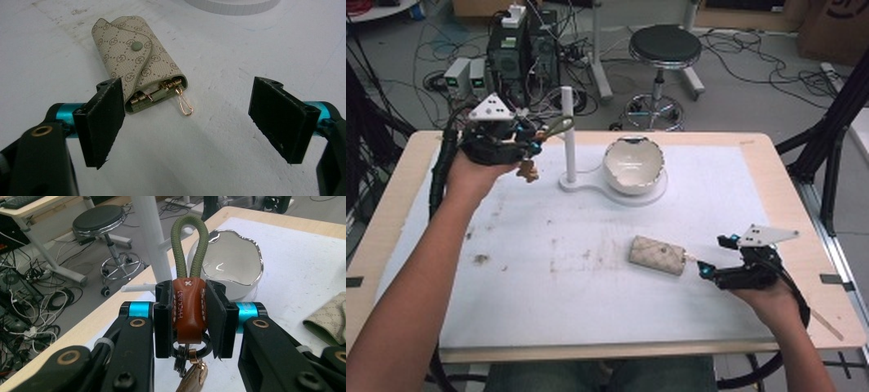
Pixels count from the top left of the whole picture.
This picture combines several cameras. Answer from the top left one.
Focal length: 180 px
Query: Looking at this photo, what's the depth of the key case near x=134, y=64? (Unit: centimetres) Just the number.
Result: 14.7
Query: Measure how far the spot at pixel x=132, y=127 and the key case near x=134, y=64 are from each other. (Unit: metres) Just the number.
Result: 0.052
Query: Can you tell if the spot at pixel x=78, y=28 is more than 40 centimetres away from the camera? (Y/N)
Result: N
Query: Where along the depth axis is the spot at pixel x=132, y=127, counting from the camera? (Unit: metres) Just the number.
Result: 0.148
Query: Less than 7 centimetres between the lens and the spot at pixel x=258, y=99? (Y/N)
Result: N
